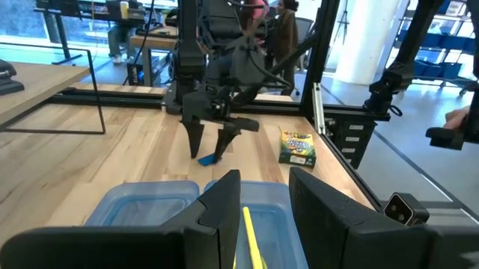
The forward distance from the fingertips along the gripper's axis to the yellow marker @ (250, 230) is 17.3 centimetres.
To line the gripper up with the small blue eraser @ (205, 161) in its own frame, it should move 8.3 centimetres left and 15.3 centimetres down.
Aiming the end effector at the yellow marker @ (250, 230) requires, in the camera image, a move down.
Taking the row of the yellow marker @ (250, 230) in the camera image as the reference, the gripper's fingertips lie above it.
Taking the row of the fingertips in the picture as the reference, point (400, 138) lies above it.
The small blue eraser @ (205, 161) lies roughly 38.0 centimetres from the fingertips.
